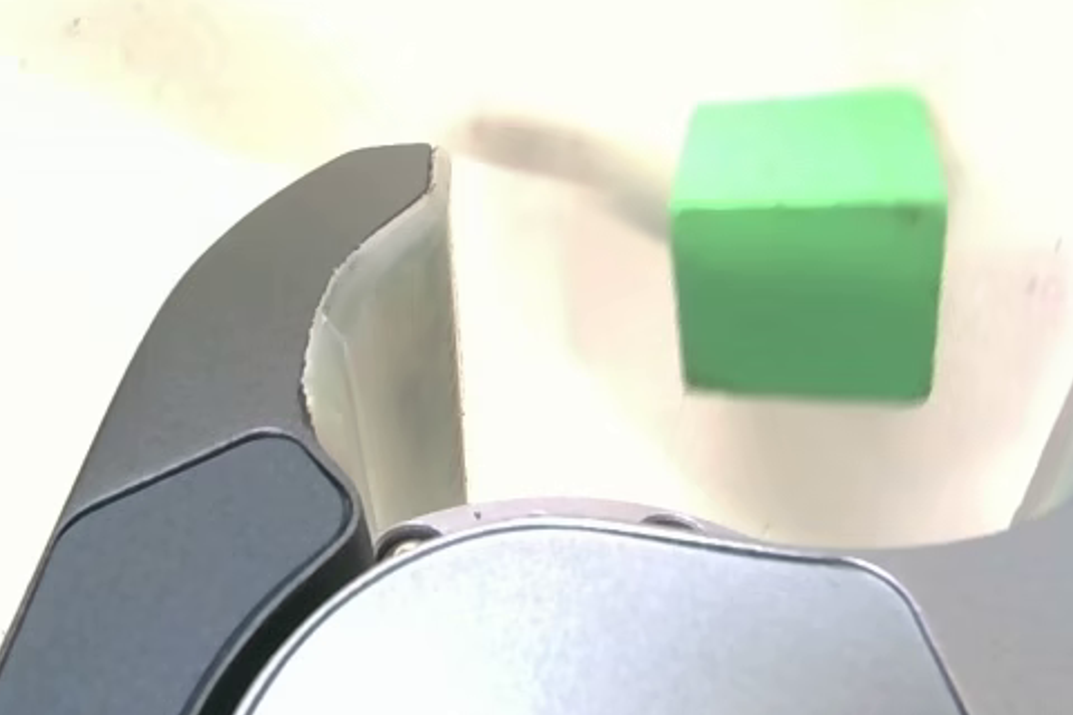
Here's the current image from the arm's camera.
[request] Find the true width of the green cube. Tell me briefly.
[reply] Just about 4.1 centimetres.
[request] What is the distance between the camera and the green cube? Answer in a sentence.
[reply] It's 14.1 centimetres away.
